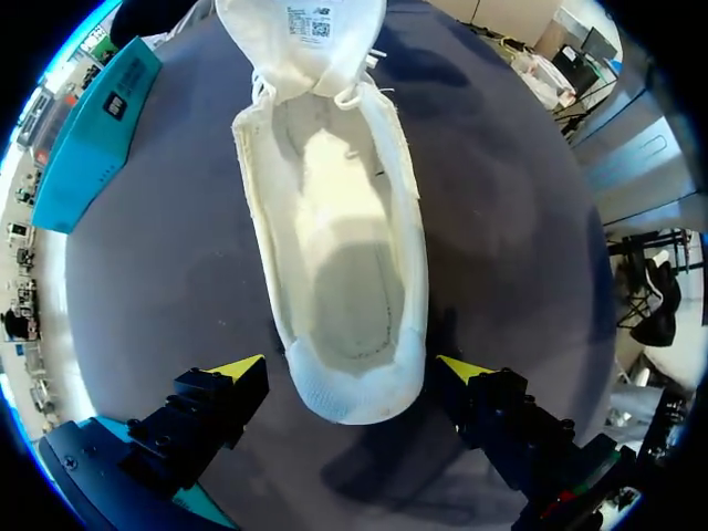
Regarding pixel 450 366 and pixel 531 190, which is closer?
pixel 450 366

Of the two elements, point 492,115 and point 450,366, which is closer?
point 450,366

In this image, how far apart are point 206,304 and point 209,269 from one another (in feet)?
0.11

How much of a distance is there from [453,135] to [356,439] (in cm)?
30.1

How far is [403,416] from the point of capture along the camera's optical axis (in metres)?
0.17

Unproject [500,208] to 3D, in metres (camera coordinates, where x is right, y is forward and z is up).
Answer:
(0.138, 0.180, 0.058)

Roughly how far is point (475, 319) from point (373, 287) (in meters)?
0.09

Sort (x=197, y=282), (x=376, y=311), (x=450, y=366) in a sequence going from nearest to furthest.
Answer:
(x=450, y=366) → (x=376, y=311) → (x=197, y=282)

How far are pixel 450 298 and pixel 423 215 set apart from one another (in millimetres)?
71

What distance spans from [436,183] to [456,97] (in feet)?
0.42

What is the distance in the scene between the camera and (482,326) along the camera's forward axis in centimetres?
17.3

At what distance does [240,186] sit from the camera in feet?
0.63

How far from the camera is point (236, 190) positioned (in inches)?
7.56

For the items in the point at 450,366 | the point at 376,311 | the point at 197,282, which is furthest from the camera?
the point at 197,282

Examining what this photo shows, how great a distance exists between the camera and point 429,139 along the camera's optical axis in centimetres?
18.8

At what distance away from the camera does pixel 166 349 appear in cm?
18.3

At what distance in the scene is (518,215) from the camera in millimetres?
179

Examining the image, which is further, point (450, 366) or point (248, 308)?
point (248, 308)

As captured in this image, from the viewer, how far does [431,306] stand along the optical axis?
0.579 feet

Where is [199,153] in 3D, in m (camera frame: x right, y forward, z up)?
(-0.173, 0.199, 0.133)

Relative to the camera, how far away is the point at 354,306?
0.17m

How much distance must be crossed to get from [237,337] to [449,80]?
1.194 feet

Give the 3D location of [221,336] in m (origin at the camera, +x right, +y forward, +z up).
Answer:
(-0.117, 0.181, -0.059)
